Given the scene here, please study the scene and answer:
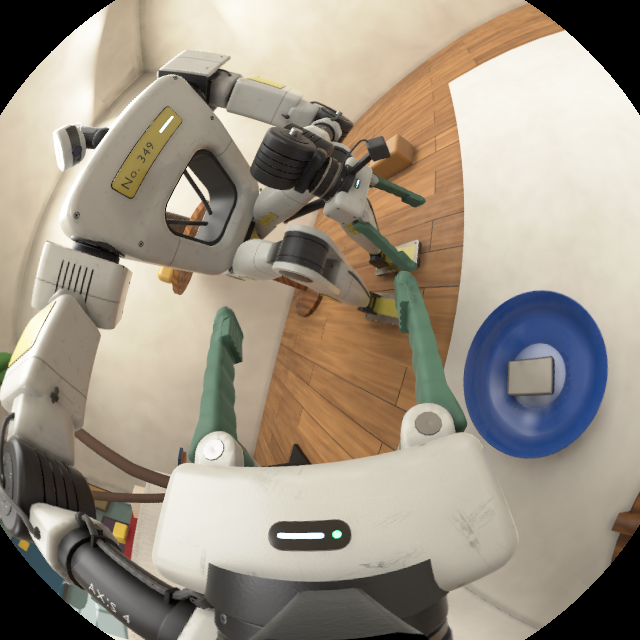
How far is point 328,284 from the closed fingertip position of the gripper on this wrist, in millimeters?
280

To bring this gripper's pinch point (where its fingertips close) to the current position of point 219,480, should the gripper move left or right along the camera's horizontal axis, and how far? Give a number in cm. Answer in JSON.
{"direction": "left", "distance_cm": 2.4}

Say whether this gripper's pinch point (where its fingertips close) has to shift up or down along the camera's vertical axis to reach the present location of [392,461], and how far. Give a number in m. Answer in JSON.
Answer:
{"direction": "down", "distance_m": 0.047}

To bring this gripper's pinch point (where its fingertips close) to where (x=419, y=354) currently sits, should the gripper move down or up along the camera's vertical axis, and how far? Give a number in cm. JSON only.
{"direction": "down", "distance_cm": 2.7}

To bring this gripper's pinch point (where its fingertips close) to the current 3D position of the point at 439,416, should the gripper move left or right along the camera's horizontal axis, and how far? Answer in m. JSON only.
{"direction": "right", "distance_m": 0.044}

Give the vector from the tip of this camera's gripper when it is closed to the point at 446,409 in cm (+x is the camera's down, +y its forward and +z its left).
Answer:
(4.3, -10.7, -5.0)

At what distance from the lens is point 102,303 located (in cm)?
25.1

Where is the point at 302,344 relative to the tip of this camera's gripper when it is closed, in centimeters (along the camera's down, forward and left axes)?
(16.7, 127.2, 10.7)

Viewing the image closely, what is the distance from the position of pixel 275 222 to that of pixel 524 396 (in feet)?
2.58

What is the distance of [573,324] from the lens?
0.23 meters

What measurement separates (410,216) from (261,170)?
753mm

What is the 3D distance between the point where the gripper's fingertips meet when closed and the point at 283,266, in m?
0.22

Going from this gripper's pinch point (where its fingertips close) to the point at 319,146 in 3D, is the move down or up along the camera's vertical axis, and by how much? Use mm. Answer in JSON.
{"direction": "up", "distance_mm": 252}

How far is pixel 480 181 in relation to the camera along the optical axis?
49.6cm

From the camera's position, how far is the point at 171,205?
1.41 m

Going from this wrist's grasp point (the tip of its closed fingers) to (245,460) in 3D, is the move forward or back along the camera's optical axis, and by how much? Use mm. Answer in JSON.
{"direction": "back", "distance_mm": 103}

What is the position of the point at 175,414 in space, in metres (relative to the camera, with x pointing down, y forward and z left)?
(0.781, 1.519, 1.194)

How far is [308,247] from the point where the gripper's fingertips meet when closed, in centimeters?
23.1

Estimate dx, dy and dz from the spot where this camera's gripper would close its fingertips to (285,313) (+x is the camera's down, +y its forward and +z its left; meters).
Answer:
(-0.043, 1.712, 0.282)

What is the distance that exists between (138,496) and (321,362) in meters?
1.12
